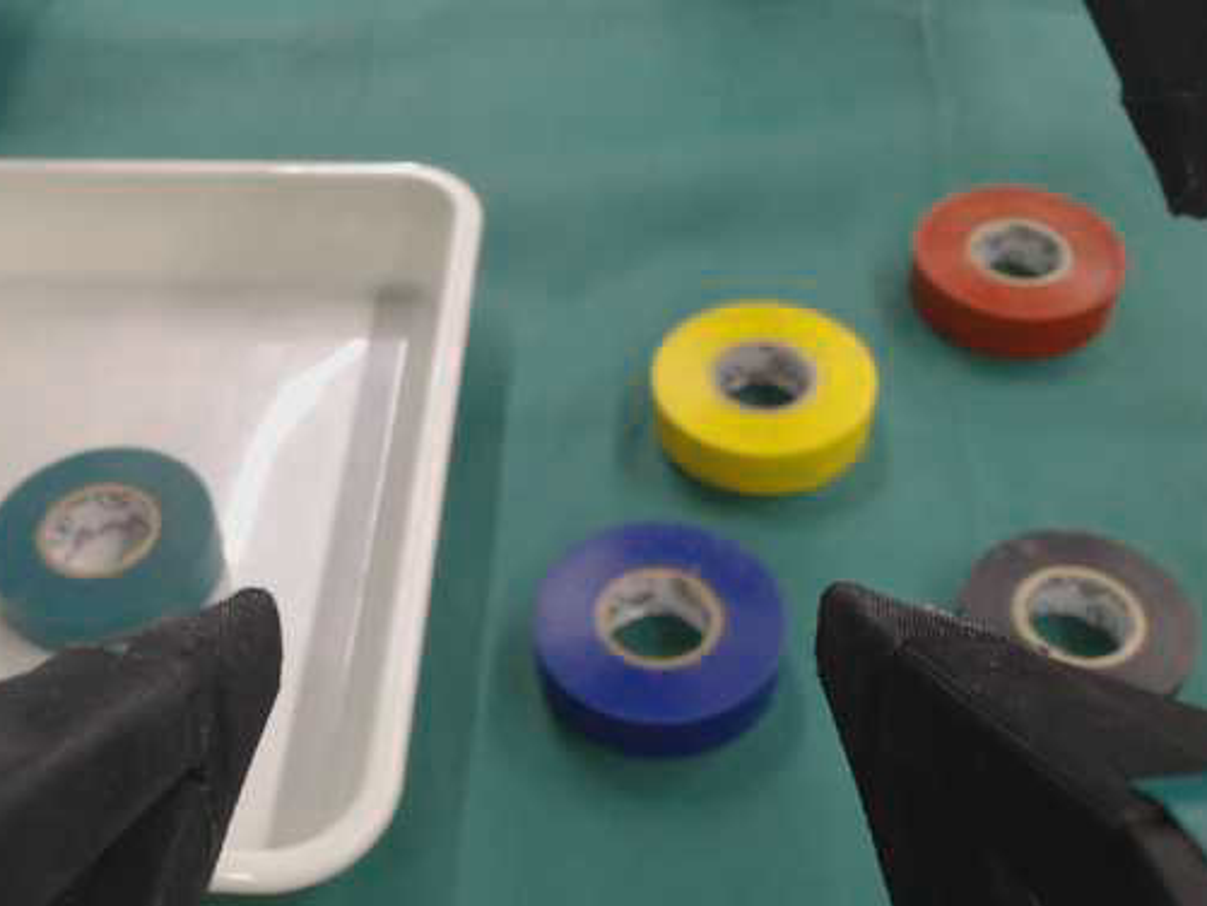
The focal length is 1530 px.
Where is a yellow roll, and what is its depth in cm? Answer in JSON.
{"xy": [764, 384], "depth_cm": 53.3}
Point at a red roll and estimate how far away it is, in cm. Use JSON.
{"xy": [1015, 263], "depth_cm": 56.0}
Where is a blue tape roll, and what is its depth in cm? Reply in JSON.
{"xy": [683, 704], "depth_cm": 43.1}
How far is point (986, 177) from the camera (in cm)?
60.8
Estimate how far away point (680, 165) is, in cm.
62.1
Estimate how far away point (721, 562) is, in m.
0.463
